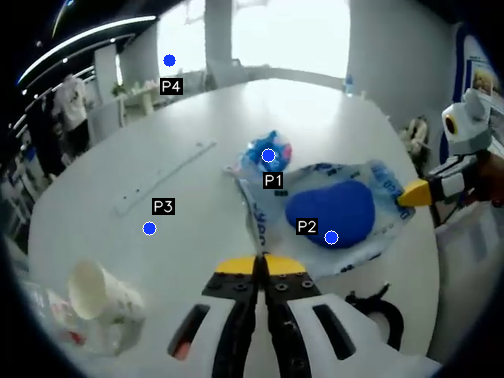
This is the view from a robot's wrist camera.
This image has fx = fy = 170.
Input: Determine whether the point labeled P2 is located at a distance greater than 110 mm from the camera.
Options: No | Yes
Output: Yes
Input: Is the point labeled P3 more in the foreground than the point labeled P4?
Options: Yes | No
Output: Yes
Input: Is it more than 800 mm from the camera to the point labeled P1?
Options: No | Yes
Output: No
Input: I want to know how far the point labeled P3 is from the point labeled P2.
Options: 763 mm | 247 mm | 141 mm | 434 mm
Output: 247 mm
